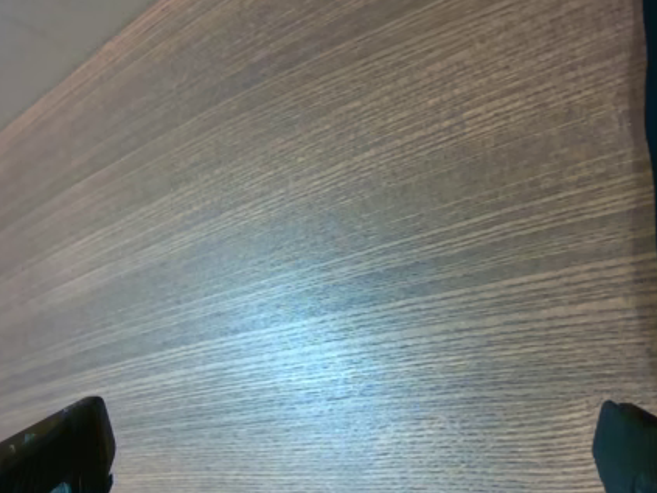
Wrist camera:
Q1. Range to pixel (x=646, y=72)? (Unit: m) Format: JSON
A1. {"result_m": 0.159}

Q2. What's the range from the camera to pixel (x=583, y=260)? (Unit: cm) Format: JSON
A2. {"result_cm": 17.1}

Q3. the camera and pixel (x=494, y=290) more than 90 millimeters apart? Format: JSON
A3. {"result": true}

